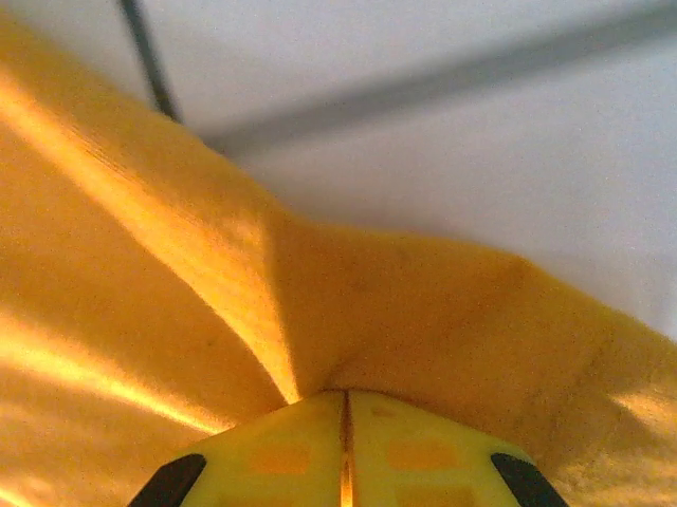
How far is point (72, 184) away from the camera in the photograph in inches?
3.26

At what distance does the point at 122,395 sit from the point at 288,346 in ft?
0.134

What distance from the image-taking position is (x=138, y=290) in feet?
0.293

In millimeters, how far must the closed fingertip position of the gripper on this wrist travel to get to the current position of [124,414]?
51

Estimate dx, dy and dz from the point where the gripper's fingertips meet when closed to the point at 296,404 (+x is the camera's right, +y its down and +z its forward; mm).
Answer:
(-10, -6, -11)

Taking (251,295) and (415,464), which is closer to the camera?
(415,464)

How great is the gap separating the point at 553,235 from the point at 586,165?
1.3 cm

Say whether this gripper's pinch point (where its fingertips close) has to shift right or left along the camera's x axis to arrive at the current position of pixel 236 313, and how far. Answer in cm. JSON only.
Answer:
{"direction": "left", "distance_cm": 2.3}

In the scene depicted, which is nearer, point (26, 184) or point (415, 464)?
point (415, 464)

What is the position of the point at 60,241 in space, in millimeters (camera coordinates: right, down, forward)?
(-58, -3, 86)

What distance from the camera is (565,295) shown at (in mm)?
82

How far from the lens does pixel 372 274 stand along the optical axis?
0.083 m

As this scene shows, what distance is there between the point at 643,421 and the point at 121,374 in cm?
11.0

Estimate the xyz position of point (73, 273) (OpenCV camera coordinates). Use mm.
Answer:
(-56, 3, 88)

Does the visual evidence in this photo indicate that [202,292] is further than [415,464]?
Yes

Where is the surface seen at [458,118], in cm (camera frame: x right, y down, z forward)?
(2.1, -2.4, 7.3)

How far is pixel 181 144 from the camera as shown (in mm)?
77

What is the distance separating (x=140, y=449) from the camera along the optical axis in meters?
0.098

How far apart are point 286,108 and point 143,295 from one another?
0.050m

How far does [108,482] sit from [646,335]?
0.124 m

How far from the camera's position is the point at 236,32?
7.2 cm

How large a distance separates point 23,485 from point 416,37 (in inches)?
5.13

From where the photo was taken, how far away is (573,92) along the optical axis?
0.070 metres

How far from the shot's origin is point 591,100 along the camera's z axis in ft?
0.232
